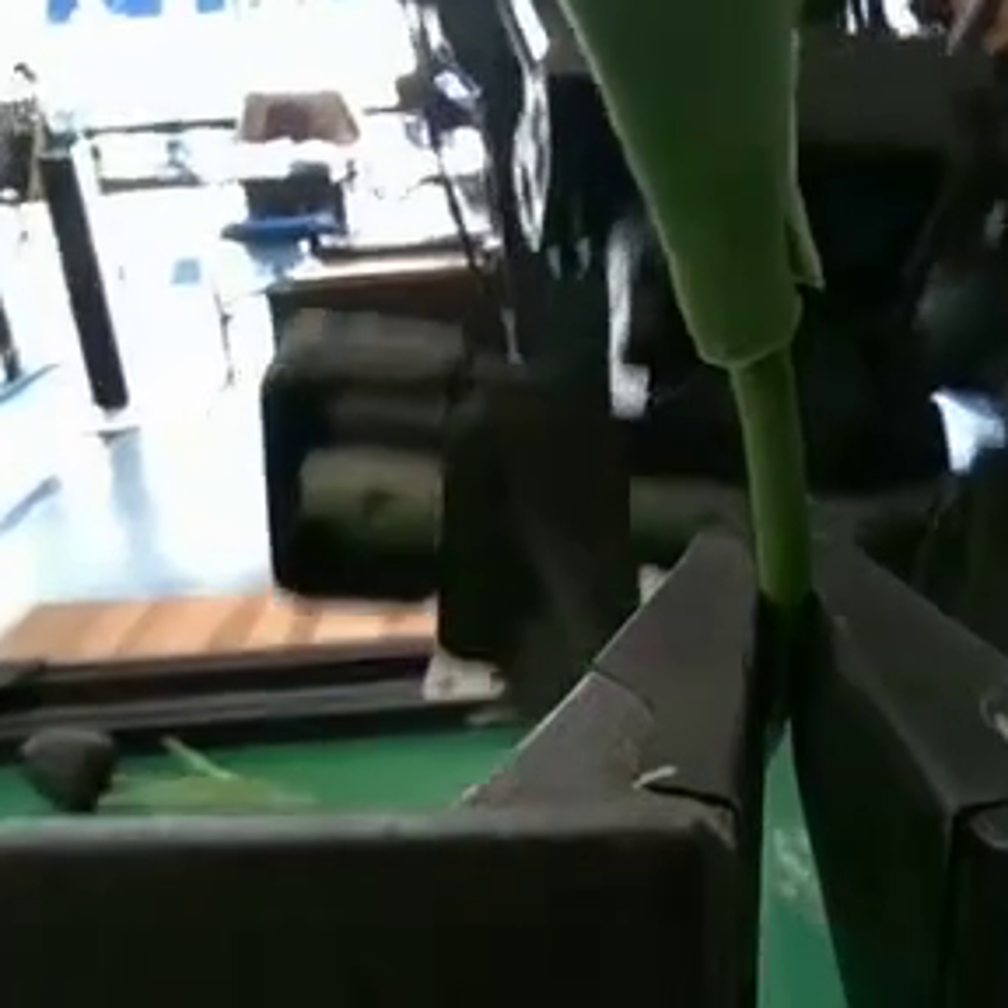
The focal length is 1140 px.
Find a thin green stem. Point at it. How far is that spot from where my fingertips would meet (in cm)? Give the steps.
Where the fingertips would meet: at (774, 587), depth ≈ 11.0 cm
Thin green stem: at (764, 383), depth ≈ 9.0 cm
Forward = object depth - fingertip depth = 9.0 - 11.0 = -2.0 cm
Right of the fingertips ≈ -0.3 cm
Down from the fingertips ≈ -2.0 cm
Straight-line distance = √(forward² + right² + down²) = √((-2.0)² + (-0.3)² + (-2.0)²) = 2.8 cm
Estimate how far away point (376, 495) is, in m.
0.201
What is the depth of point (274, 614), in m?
0.732
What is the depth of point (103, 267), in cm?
370.1
